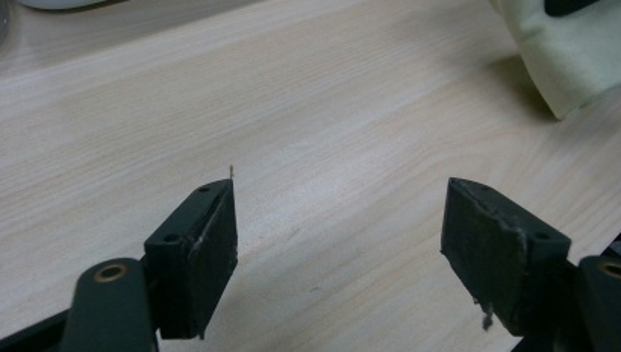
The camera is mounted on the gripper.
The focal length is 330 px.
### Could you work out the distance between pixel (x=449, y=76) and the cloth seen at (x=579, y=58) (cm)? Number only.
6.0

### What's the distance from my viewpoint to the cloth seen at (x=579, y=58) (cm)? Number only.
15.7

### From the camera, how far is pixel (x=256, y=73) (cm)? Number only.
17.1

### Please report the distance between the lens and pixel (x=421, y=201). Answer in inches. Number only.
5.8

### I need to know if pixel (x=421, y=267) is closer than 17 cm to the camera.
Yes.

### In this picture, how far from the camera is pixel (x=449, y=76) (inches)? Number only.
7.5

